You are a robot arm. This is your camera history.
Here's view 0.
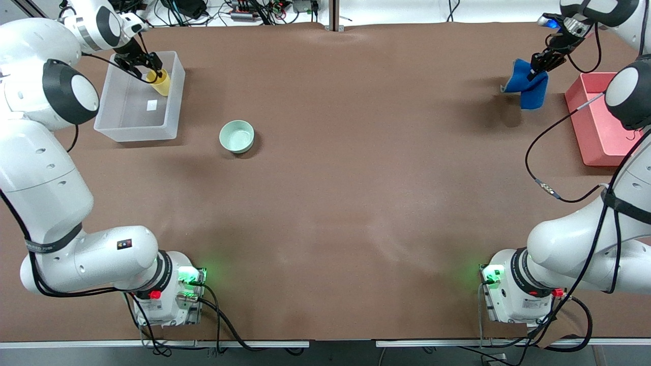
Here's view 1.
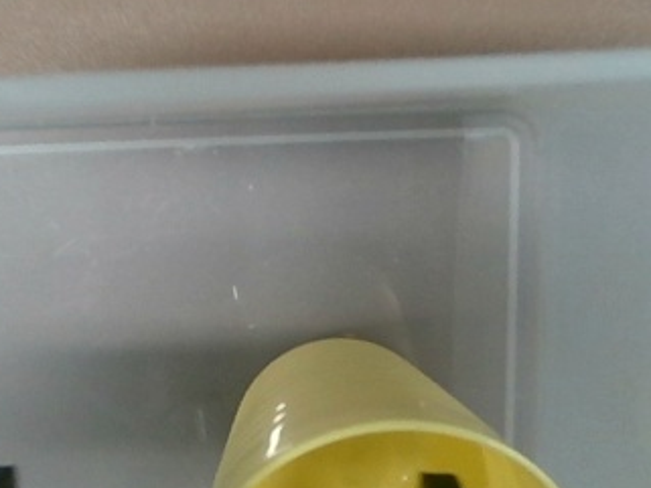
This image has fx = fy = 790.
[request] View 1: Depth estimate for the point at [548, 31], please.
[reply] About 21.4 cm
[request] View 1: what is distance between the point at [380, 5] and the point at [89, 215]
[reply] About 9.6 cm
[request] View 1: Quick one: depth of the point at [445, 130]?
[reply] About 21.5 cm
